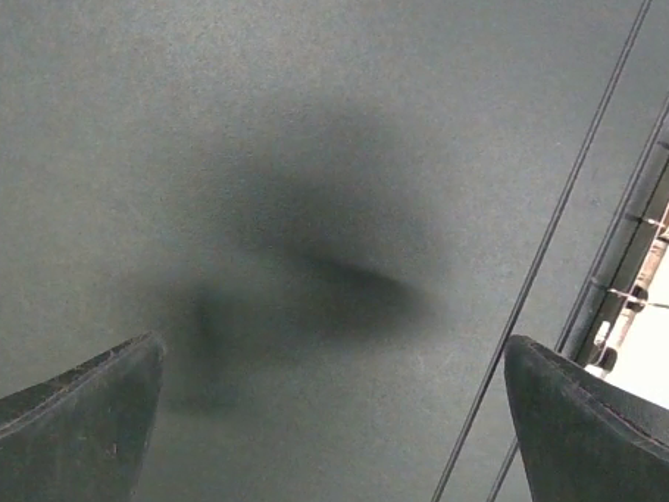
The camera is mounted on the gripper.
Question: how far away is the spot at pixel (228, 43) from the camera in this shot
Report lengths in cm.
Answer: Approximately 16 cm

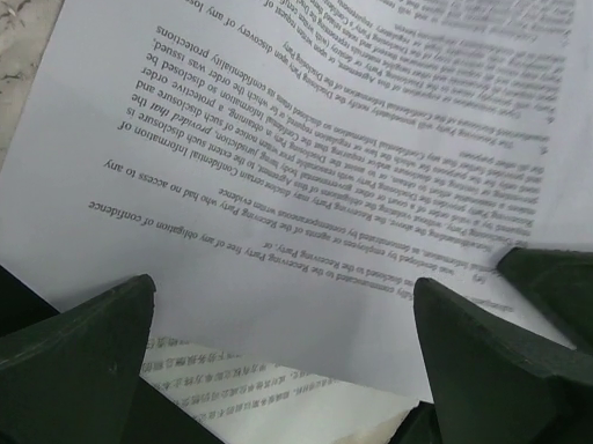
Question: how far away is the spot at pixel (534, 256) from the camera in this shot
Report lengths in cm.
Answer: Approximately 17 cm

